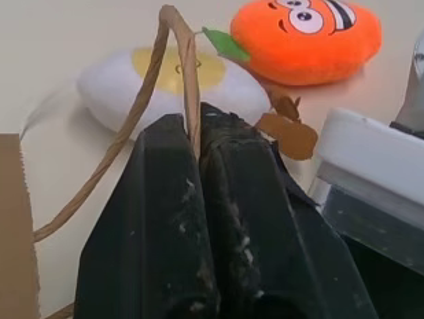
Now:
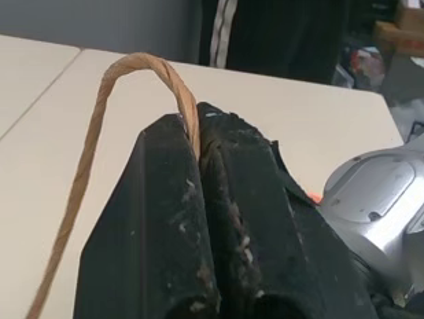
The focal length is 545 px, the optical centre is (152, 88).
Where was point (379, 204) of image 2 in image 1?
moved
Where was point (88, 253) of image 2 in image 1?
on the gripper
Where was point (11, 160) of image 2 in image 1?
out of view
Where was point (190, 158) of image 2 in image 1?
on the gripper
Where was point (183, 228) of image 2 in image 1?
on the gripper
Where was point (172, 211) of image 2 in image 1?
on the gripper
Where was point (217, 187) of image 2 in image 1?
on the gripper
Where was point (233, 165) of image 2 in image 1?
on the gripper
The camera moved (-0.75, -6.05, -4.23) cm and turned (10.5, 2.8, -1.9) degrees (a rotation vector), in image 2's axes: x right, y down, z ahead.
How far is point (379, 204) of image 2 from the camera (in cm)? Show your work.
Match in image 1: it moved, so can't triangulate
Depth ≈ 23.6 cm
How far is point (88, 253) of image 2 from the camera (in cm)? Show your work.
Match in image 1: it moves with the camera, so can't triangulate
Depth ≈ 6.7 cm
